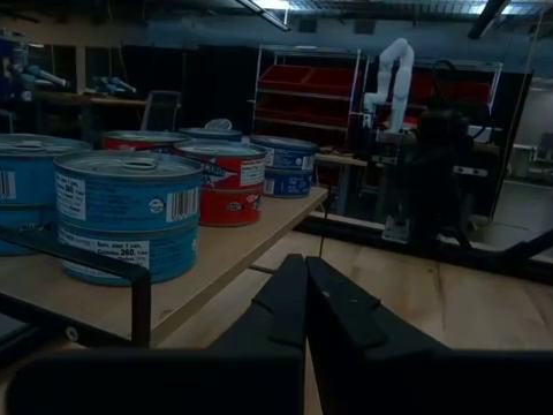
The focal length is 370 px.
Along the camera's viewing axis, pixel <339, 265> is 0.6 m out.
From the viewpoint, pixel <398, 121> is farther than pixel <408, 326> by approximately 2.6 m.
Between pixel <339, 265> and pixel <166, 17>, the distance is 4.7 m.
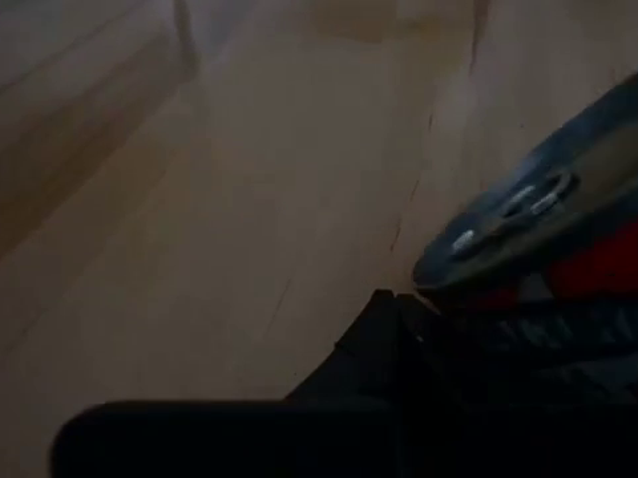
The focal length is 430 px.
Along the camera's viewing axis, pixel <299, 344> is 0.1 m out.
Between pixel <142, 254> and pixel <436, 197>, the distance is 0.1 m.
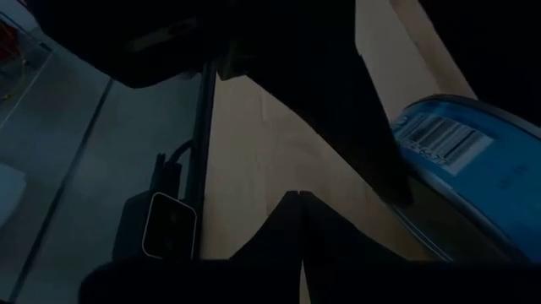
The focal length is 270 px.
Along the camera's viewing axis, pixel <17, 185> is 2.0 m out.
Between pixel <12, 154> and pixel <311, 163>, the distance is 3.2 m.
